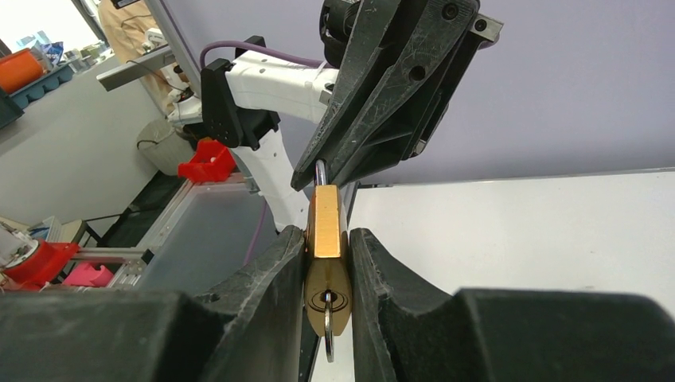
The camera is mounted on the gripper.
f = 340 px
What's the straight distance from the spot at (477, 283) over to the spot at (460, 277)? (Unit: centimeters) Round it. They're about 3 centimeters apart.
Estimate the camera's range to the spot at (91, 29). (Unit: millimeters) I'd say 2485 millimeters.
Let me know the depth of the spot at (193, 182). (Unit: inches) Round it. I'd estimate 42 inches.
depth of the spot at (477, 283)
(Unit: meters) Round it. Around 0.60 meters.
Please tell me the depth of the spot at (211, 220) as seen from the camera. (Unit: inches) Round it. The depth is 37 inches.
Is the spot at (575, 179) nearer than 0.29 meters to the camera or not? Nope.
